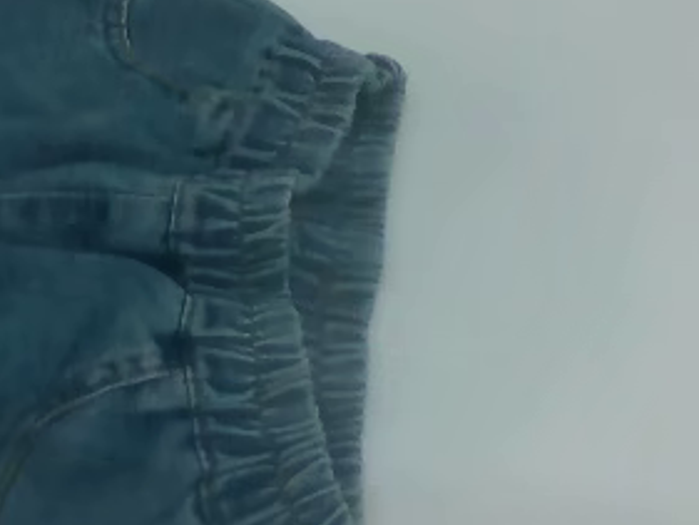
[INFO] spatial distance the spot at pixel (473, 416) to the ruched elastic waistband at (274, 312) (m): 0.075
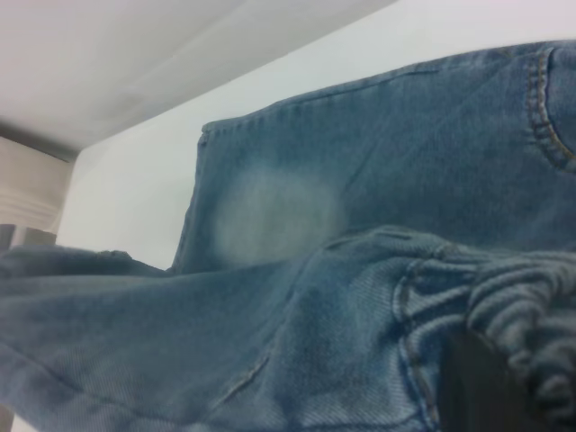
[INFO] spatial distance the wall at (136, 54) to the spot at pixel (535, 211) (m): 0.523
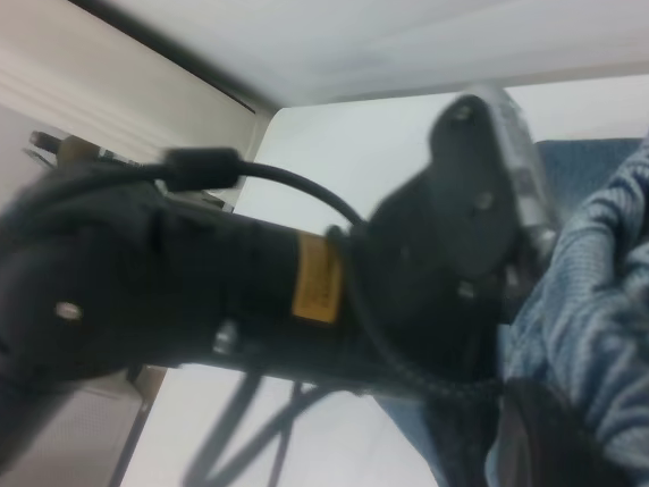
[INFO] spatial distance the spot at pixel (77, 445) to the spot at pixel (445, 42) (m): 3.018
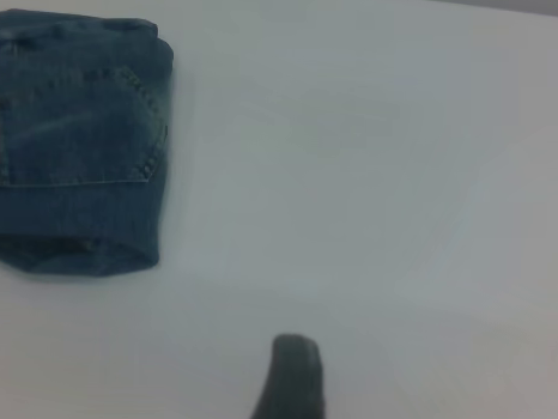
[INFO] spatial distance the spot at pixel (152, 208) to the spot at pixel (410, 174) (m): 0.204
